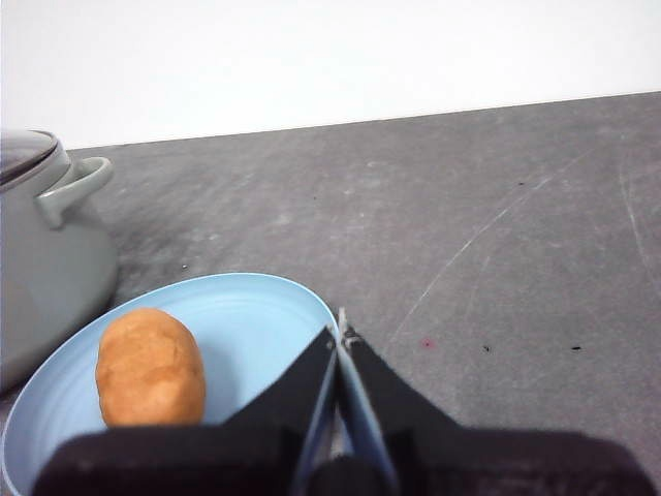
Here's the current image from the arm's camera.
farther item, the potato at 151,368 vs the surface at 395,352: the surface at 395,352
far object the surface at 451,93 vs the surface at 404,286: the surface at 451,93
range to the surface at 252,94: 798 millimeters
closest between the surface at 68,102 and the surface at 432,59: the surface at 432,59
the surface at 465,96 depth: 740 millimeters
